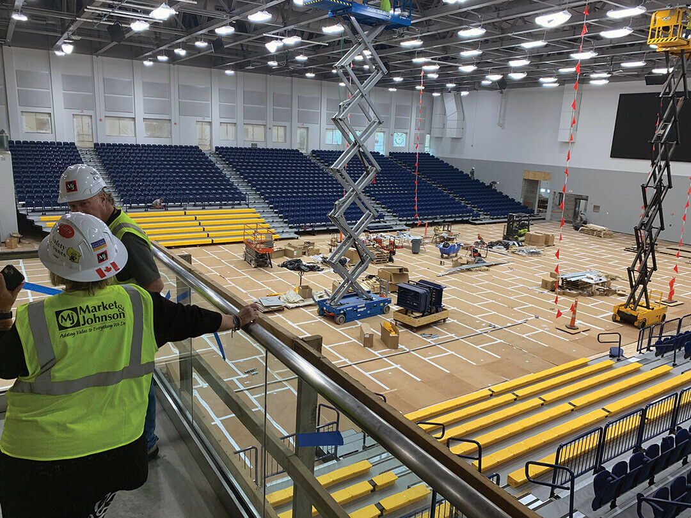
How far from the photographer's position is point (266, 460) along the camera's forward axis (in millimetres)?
2678

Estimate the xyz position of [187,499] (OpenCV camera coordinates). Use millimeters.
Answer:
(-970, 1477, 3035)

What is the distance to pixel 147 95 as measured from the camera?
30.3 m

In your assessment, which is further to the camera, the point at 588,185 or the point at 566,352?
the point at 588,185

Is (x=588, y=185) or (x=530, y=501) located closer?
(x=530, y=501)

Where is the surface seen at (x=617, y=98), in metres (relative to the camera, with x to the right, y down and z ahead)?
(16.66, -9.85, 30.22)

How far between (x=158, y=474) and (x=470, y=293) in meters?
15.6

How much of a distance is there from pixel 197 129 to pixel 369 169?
21599 mm

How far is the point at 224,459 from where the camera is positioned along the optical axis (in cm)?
310

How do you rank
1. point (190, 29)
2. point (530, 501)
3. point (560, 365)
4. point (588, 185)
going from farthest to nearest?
point (588, 185), point (190, 29), point (560, 365), point (530, 501)

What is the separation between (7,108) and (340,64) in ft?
73.7

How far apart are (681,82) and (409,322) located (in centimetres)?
2839

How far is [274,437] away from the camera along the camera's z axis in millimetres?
2498

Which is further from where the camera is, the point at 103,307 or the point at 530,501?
the point at 530,501

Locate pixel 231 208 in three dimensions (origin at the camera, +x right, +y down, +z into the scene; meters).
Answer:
(-6.27, -2.77, 27.25)

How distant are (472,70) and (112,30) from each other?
1934 cm

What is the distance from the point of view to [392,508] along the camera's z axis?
4898mm

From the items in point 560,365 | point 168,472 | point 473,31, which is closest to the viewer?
point 168,472

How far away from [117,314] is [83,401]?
362 mm

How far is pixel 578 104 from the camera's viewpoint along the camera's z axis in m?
32.5

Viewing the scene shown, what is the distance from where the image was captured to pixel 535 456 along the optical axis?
8.17 m

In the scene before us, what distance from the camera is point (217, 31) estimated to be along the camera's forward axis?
64.7ft

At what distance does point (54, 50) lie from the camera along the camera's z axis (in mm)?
26234
